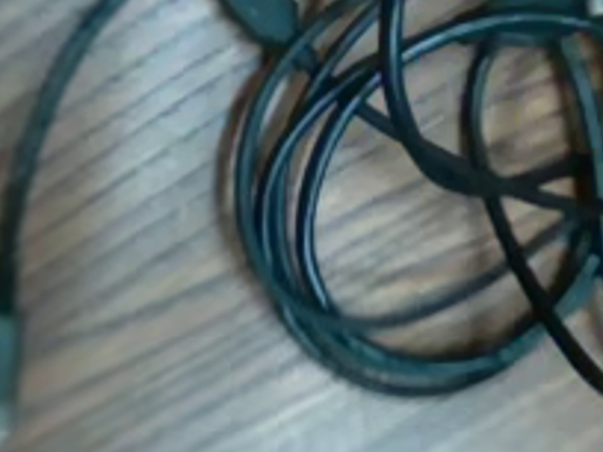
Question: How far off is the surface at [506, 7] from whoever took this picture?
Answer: 26 centimetres

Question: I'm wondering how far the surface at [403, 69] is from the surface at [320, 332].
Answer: 7 centimetres

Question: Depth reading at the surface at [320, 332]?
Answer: 26 centimetres

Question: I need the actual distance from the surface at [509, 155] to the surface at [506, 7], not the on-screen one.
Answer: 4 centimetres

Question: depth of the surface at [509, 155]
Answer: 27 centimetres

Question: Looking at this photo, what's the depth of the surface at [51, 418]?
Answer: 25 centimetres

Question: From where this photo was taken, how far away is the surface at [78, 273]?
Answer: 25 centimetres

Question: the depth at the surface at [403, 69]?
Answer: 24 centimetres

